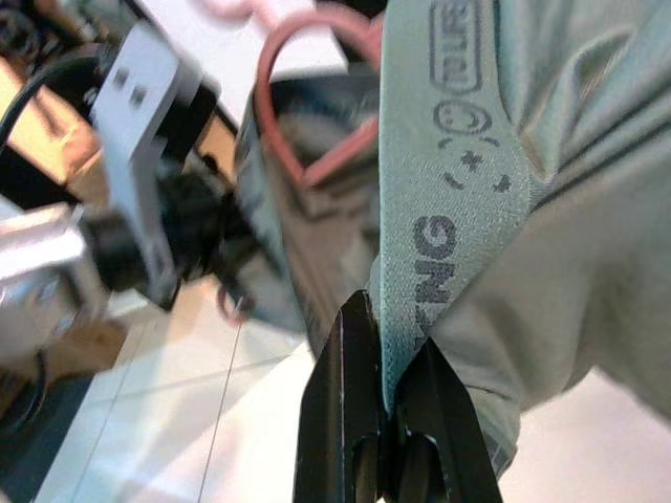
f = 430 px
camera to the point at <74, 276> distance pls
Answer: The point at <74, 276> sits about 214 millimeters away.
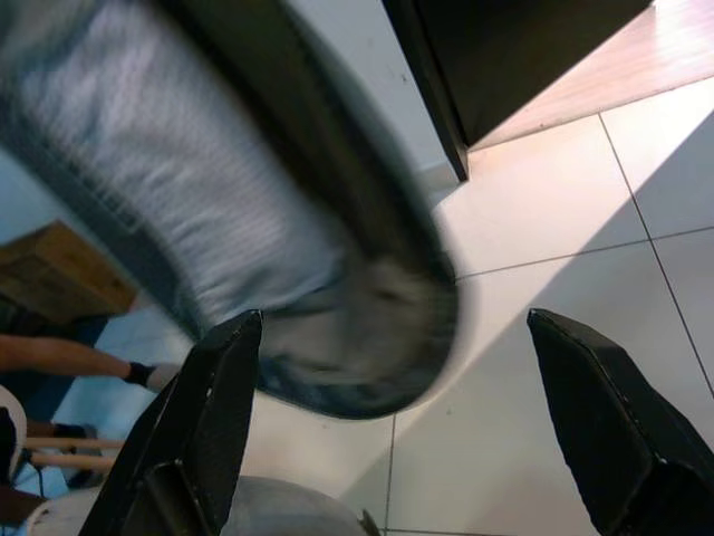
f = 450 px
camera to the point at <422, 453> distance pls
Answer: The point at <422, 453> sits about 869 millimeters away.
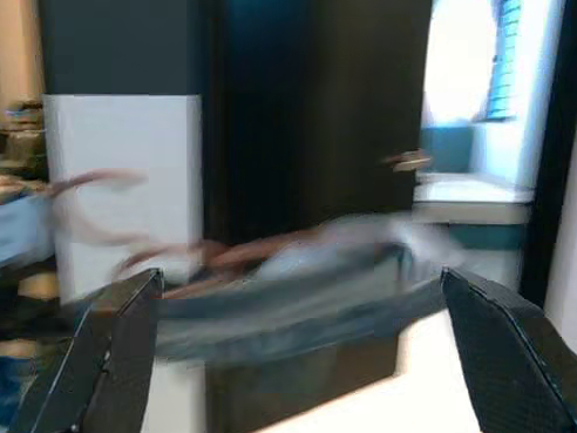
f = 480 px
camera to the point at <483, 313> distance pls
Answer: The point at <483, 313> sits about 94 millimeters away.
